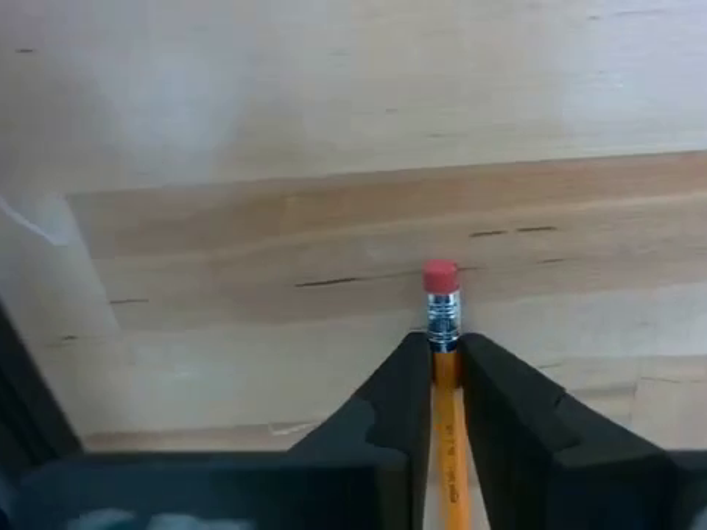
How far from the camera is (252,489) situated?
0.119 feet

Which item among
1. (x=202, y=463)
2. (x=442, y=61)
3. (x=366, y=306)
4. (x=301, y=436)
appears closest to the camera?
(x=202, y=463)

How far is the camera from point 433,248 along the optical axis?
97mm

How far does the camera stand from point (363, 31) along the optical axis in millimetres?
85

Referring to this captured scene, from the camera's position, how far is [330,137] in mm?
93

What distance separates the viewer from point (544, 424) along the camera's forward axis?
6.1cm

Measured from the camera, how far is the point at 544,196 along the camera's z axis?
8.8cm

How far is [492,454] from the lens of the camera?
7.6 centimetres

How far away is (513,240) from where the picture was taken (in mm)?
93

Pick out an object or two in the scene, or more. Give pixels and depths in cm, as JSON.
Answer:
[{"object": "metal ferrule", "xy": [441, 318], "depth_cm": 9.8}]

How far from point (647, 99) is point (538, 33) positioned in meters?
0.022

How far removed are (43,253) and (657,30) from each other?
0.140 m

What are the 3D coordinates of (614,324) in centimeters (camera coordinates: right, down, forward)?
(5.5, 1.3, 9.6)

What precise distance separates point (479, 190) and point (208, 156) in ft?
0.181

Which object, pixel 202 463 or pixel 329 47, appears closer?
pixel 202 463

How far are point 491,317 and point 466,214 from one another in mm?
24

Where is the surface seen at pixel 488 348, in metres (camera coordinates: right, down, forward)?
(0.027, 0.016, 0.092)

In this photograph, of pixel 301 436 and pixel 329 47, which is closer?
pixel 329 47
